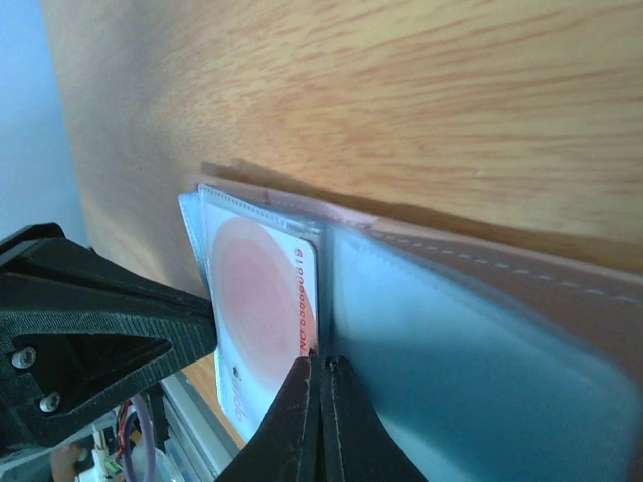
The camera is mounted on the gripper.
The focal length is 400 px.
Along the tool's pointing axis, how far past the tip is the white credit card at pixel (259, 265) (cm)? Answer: The white credit card at pixel (259, 265): 2.4 cm.
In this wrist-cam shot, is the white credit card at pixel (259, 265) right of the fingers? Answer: No.
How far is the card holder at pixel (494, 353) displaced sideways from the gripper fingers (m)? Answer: Roughly 0.028 m right for the card holder at pixel (494, 353).
